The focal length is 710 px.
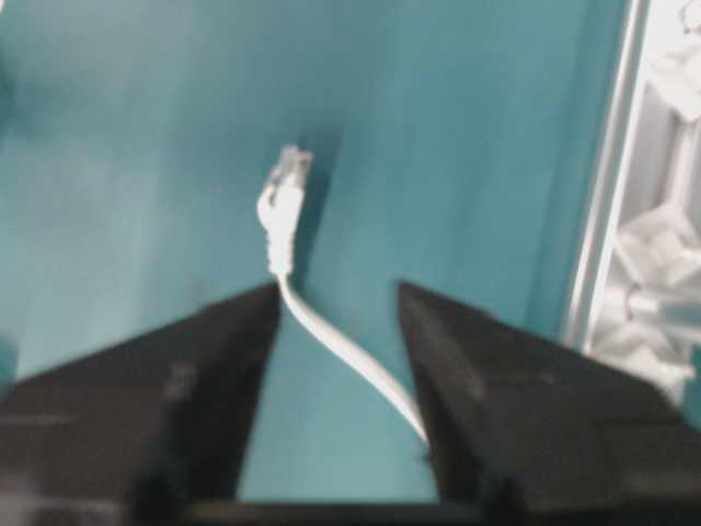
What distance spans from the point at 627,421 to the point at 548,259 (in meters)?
0.153

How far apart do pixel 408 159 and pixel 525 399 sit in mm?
155

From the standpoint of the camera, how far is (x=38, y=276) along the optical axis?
0.774 ft

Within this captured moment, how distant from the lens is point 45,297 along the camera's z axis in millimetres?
236

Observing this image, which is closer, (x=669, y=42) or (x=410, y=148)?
(x=669, y=42)

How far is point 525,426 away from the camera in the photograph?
0.263 feet

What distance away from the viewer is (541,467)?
7.3cm

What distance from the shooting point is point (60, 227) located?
23.6 centimetres

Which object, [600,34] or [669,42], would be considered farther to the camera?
[600,34]

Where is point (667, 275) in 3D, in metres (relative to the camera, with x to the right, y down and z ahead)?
(0.089, 0.001, 0.196)

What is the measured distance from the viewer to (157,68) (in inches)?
9.25

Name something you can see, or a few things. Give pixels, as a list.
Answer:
- cable [330,341]

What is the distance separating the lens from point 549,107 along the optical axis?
0.756ft

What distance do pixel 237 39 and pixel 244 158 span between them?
0.039m

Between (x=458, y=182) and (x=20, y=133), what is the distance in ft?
0.478

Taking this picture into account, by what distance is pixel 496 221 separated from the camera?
0.757 feet

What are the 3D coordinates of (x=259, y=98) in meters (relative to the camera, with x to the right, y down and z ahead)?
(-0.029, -0.057, 0.234)
